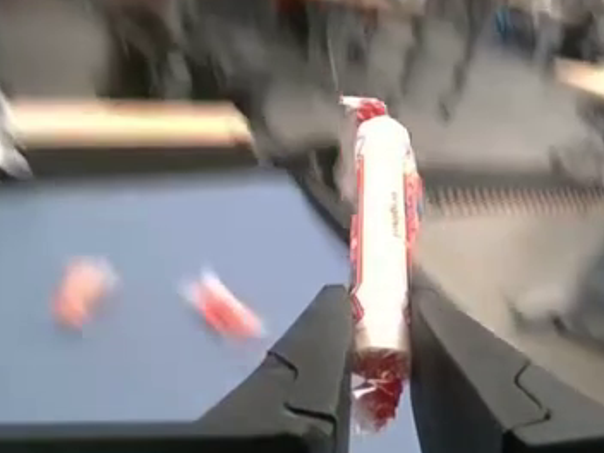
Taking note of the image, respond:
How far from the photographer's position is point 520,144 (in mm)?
3753

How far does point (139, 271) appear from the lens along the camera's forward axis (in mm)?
464

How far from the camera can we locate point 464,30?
382.0 centimetres

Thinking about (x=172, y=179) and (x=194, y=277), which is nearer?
(x=194, y=277)

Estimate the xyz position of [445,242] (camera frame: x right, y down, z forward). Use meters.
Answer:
(0.615, 0.069, 2.351)

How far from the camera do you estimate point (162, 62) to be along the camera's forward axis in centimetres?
212.1

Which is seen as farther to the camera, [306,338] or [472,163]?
[472,163]

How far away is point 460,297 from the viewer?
6.635 ft

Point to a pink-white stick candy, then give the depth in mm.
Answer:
[381,225], 114 mm

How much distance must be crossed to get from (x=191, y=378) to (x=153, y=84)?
1957 mm

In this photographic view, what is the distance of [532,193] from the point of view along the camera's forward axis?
3.053 m

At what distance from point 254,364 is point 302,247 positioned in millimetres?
166

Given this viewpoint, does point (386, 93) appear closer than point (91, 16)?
No

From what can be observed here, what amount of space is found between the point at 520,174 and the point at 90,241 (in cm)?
318.7

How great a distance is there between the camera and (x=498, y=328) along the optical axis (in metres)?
1.922

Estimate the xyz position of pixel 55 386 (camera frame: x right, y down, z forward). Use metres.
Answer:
(-0.153, 0.100, 0.357)

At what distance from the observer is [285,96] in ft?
11.392

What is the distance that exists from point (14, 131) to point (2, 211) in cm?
11.6
